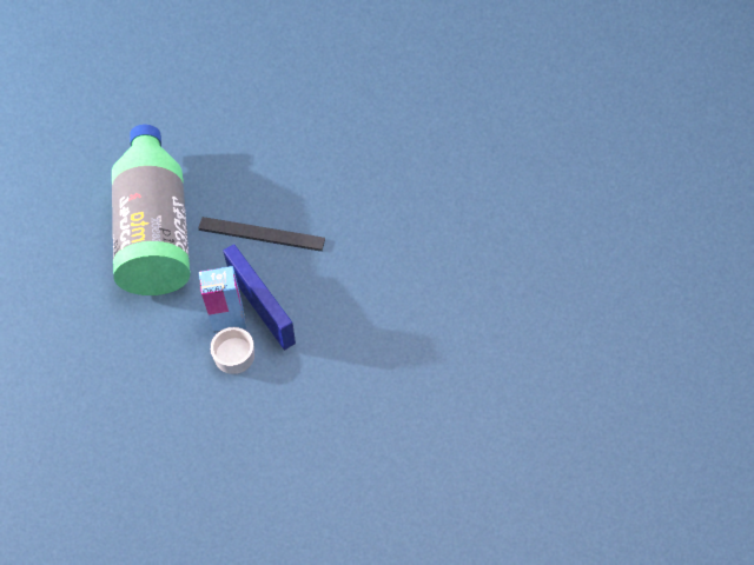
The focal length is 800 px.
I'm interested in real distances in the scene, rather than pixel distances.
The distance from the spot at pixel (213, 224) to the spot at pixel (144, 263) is 10.4 cm.
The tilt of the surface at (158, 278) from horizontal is 90 deg.
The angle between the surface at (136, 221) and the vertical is 80 deg.
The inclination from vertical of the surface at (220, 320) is 0 deg.
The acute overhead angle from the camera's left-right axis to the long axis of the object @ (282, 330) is 55 deg.
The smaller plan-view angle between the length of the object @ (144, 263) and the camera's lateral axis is 80 deg.
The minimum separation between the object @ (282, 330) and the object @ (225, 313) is 0.8 cm.
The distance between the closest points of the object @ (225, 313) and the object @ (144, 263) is 3.1 cm.
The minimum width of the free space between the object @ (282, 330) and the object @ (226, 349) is 2.0 cm.
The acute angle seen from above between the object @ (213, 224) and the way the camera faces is 81 deg.
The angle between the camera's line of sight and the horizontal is 59 deg.
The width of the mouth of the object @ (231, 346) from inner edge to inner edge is 3.3 cm.
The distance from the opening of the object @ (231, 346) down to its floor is 1.5 cm.
